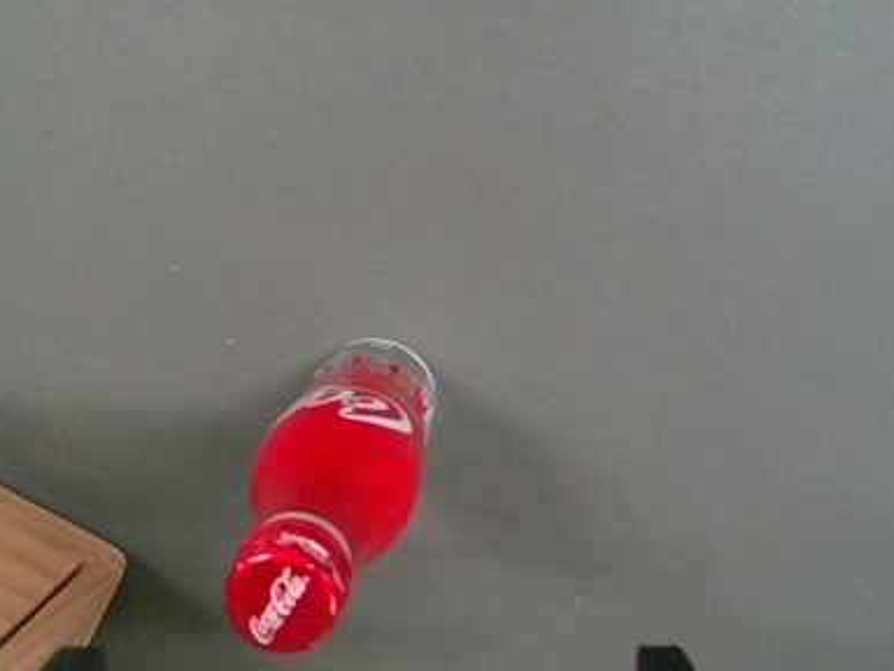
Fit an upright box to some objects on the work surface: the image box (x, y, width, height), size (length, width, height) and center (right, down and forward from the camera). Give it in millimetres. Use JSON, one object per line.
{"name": "red Coca-Cola bottle", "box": [226, 340, 209, 312], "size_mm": [48, 37, 191], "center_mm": [-31, 36, 295]}

